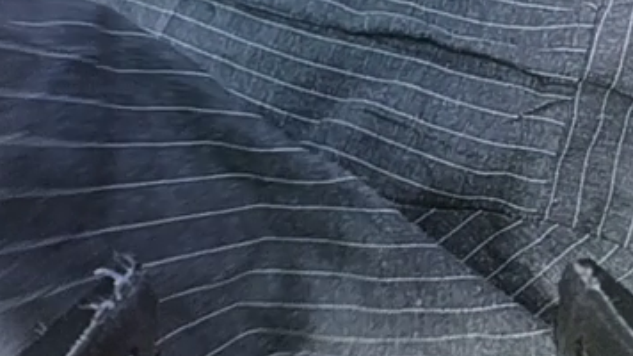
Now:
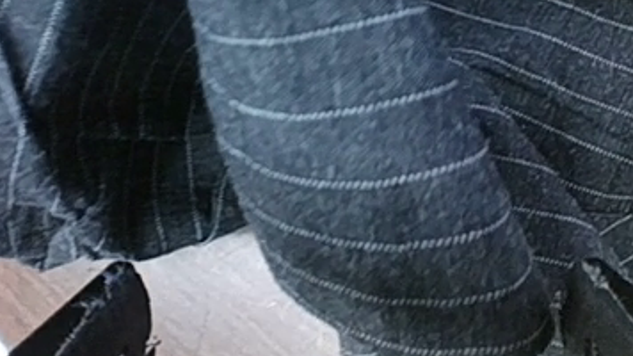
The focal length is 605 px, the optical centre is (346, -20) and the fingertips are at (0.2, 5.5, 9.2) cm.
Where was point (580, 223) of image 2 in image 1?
[444, 218]
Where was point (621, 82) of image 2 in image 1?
[464, 115]
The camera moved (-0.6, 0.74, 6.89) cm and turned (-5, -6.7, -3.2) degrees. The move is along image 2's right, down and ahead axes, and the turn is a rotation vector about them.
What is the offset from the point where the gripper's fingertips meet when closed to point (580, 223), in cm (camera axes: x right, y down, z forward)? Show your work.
Same point in image 1: (444, 218)
Lens distortion: too large to triangulate
Estimated depth ≈ 14.0 cm
Right of the camera ≈ 6.1 cm
Down from the camera ≈ 6.3 cm
Offset = (right, down, depth) - fingertips = (6.1, 6.3, 14.0) - (0.2, 5.5, 9.2) = (5.9, 0.8, 4.8) cm
Between the fingers? no
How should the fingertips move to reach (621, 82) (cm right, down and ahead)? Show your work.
Same point in image 1: (464, 115)
Lens distortion: too large to triangulate
Estimated depth ≈ 15.0 cm
Right of the camera ≈ 7.4 cm
Down from the camera ≈ 2.8 cm
Offset = (right, down, depth) - fingertips = (7.4, 2.8, 15.0) - (0.2, 5.5, 9.2) = (7.2, -2.7, 5.8) cm
Between the fingers? no
